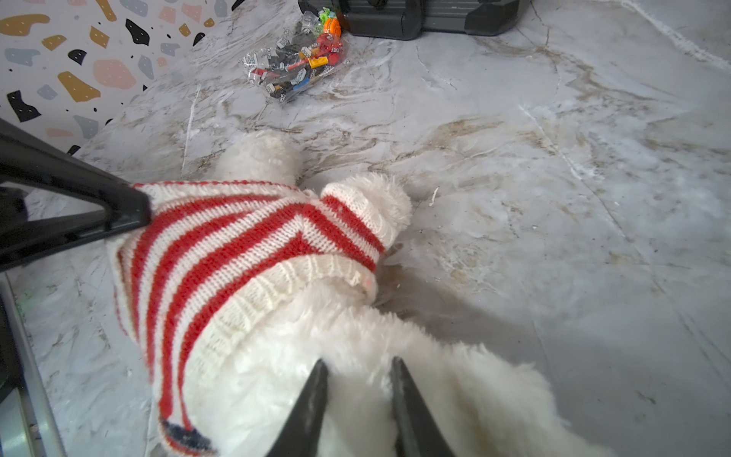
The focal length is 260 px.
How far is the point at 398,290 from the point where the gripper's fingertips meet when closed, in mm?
96

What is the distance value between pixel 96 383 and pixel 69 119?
523 mm

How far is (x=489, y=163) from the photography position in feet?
0.70

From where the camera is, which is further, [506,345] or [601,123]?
[601,123]

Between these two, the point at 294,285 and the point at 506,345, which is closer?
the point at 294,285

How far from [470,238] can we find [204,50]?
616mm

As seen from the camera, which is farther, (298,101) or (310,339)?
(298,101)

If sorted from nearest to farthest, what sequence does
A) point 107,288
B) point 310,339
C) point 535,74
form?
point 310,339 → point 535,74 → point 107,288

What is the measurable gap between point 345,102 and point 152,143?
315 mm

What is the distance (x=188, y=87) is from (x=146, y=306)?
472mm

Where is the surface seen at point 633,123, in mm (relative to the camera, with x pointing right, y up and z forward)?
(208, 72, 196)

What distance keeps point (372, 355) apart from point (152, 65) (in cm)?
74.5

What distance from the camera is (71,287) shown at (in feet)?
0.94

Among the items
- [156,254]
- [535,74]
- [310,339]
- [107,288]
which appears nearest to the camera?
[310,339]

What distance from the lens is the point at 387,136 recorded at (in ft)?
0.86

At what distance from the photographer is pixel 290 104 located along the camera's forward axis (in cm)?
33.8

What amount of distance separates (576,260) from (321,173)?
0.21 m

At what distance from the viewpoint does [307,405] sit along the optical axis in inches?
2.81

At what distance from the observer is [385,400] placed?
0.08m

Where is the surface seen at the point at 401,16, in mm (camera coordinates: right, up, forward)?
(51, 235, 311)

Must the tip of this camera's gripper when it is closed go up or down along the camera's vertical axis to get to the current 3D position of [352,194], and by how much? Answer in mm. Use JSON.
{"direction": "up", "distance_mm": 65}

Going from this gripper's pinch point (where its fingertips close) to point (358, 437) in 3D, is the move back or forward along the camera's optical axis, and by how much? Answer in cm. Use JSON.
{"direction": "back", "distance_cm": 2.3}

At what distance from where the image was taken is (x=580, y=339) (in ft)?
0.48

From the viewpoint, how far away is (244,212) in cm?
12.5

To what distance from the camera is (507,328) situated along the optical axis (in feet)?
0.51

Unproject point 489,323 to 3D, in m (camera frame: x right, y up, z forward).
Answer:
(0.081, -0.057, 0.161)

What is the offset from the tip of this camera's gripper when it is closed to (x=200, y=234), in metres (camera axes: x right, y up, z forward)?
(-0.073, 0.047, 0.026)
